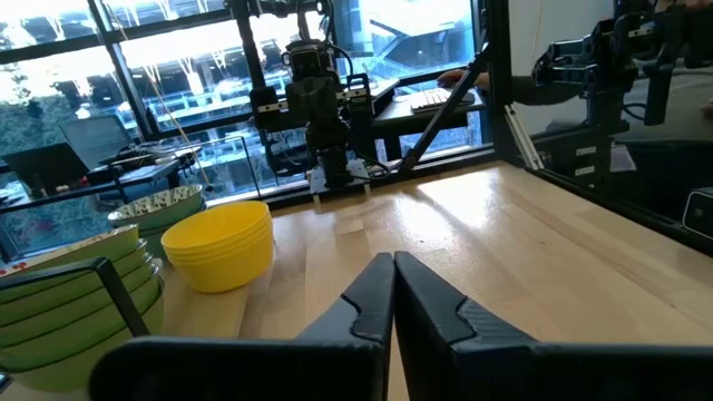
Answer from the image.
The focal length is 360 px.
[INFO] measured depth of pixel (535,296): 37 cm
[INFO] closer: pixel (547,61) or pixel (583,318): pixel (583,318)
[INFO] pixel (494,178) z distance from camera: 70 cm
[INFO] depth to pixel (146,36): 287 cm
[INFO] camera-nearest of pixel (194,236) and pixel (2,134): pixel (194,236)
